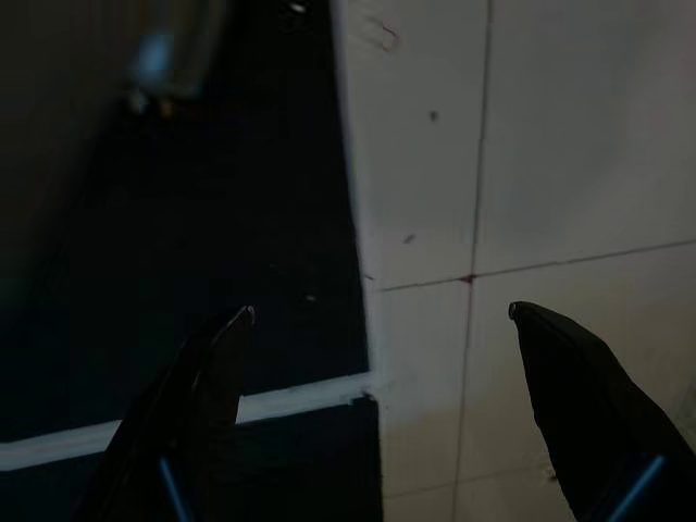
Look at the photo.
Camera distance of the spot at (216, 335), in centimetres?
8.9 centimetres.
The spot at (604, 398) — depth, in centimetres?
7.2 centimetres.
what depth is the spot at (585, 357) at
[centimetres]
8.0 centimetres.
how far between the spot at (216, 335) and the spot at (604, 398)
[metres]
0.072 metres.
